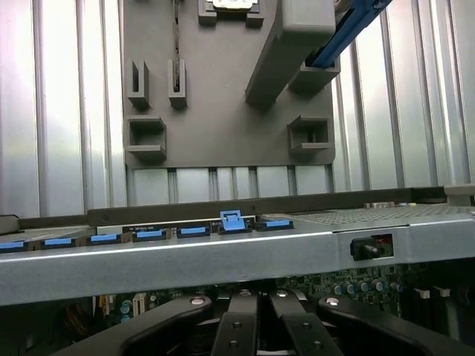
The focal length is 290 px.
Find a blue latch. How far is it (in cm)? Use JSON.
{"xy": [231, 219], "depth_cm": 15.8}
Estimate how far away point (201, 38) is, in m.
0.296
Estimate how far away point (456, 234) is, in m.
0.130
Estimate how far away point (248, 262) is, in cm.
11.9
